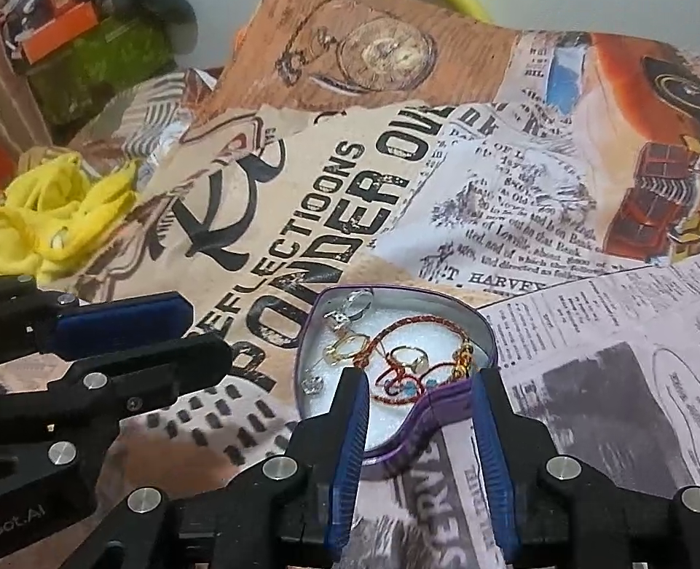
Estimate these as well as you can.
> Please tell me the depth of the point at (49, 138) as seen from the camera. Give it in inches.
The depth is 58.1 inches.
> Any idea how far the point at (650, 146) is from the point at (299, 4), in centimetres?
My estimate is 51.9 centimetres.
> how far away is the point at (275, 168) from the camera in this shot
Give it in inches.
I'd estimate 13.8 inches.
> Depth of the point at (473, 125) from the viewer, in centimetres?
Estimated at 35.4 centimetres.
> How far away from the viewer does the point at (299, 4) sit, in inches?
Looks like 22.6 inches.
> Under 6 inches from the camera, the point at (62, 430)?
Yes.
